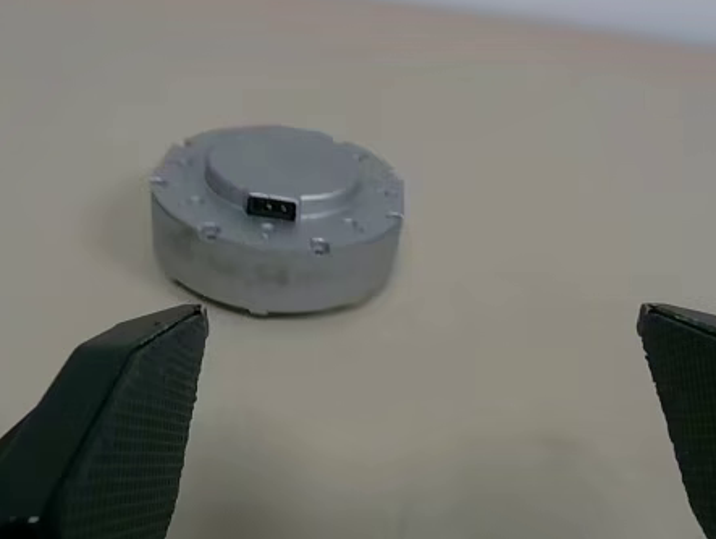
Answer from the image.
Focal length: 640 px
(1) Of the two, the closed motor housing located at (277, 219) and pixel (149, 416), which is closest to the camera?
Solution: pixel (149, 416)
